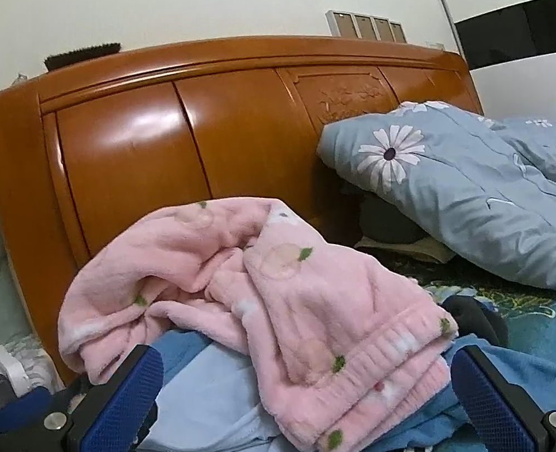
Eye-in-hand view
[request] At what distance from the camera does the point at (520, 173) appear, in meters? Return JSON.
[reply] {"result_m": 0.583}
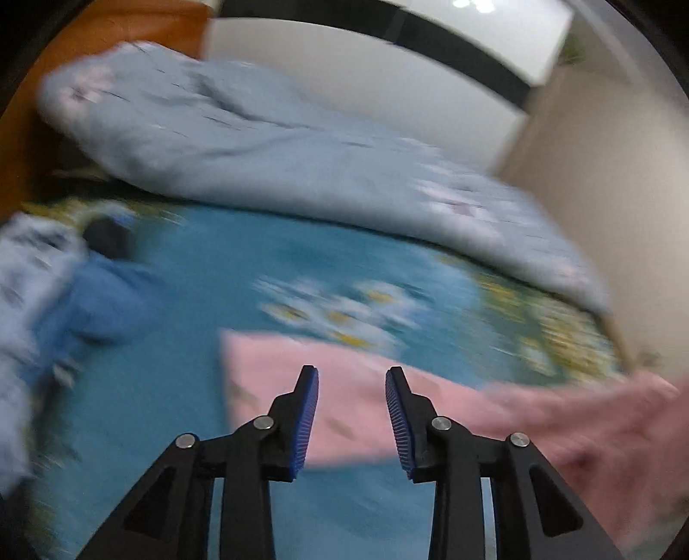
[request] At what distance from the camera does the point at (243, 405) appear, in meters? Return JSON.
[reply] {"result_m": 0.213}
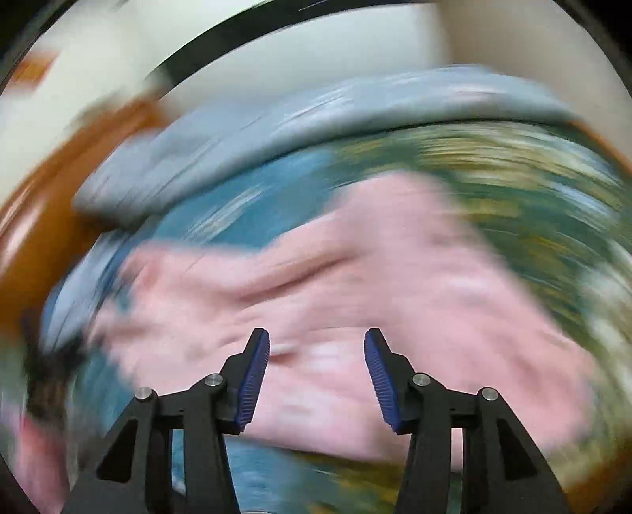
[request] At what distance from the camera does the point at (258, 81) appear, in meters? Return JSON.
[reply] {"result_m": 1.316}
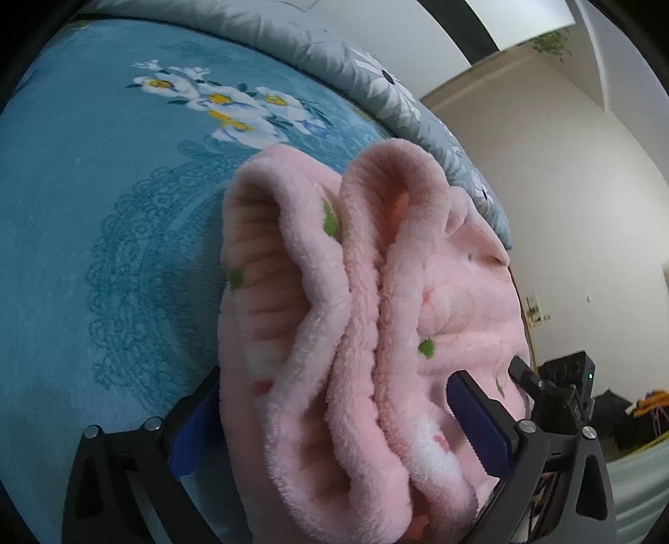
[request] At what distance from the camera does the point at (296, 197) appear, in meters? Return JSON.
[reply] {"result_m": 0.067}
